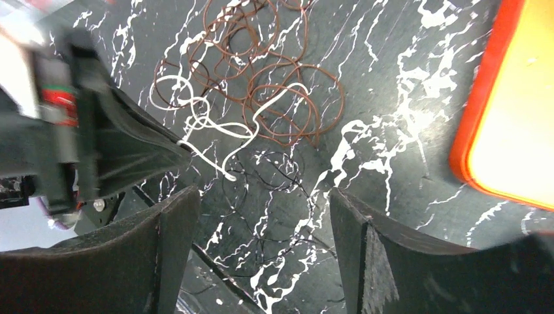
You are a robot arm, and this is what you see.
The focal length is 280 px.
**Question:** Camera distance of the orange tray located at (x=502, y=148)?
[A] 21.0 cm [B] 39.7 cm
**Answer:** A

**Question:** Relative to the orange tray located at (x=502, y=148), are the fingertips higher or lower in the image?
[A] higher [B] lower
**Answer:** B

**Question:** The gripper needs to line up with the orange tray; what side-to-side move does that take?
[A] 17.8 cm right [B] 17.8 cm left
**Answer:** A

